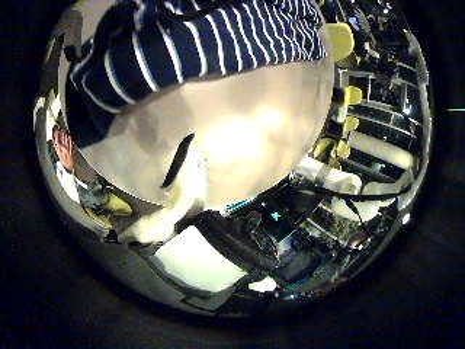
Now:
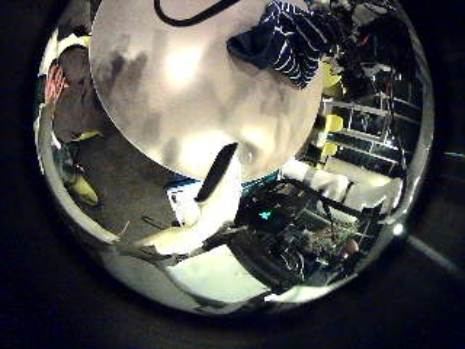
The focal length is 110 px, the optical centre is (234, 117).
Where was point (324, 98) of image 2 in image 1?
[340, 69]
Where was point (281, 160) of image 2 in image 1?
[286, 169]
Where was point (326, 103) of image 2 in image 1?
[342, 74]
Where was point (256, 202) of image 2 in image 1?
[266, 206]
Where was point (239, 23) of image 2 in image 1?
hidden
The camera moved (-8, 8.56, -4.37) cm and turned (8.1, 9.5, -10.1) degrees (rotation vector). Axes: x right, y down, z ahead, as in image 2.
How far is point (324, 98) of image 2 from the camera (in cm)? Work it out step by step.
Match in image 1: (340, 69)
Lens distortion: too large to triangulate
Depth by eye: about 295.6 cm
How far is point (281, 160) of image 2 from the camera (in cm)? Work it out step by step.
Match in image 1: (286, 169)
Lens distortion: too large to triangulate
Depth by eye: about 34.8 cm
